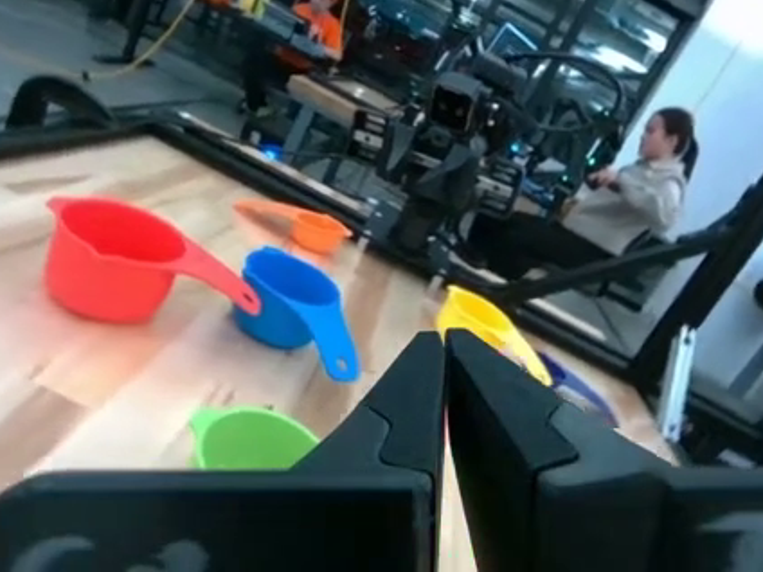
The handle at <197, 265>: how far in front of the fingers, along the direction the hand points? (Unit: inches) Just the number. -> 11.2
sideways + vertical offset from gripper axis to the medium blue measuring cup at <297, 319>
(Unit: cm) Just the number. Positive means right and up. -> [-7.9, -13.8]
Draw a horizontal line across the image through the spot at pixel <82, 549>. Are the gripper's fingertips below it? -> no
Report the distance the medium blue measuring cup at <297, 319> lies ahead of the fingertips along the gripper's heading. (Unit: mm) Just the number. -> 294
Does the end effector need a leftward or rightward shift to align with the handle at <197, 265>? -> left
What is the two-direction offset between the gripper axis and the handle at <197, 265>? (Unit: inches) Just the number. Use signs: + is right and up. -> [-5.7, -3.6]
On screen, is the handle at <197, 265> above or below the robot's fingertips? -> above
